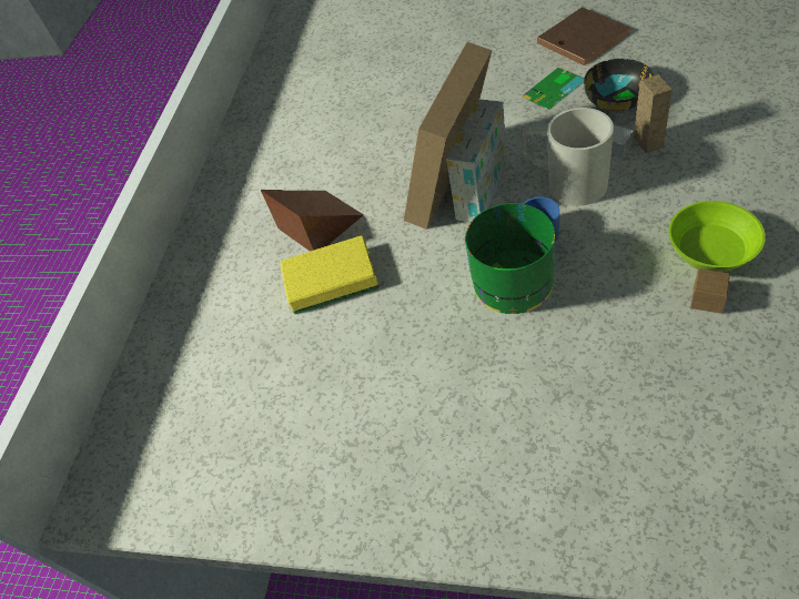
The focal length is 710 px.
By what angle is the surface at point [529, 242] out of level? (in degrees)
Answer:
88
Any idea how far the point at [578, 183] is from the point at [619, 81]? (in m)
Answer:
0.255
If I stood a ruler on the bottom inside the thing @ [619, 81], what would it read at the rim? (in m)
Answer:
0.033
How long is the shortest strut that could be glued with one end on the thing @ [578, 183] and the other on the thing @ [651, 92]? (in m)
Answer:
0.066
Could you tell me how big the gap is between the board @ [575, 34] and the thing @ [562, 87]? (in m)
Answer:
0.024
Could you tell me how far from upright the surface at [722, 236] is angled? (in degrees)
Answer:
90
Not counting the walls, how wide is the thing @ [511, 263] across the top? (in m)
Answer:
0.097
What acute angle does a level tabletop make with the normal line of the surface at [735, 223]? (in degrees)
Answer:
31
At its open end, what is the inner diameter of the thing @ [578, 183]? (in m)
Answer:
0.071
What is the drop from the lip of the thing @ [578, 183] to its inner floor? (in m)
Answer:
0.093
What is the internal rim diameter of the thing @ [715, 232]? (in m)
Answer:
0.097
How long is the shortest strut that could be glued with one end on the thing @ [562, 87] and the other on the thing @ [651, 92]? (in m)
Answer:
0.132
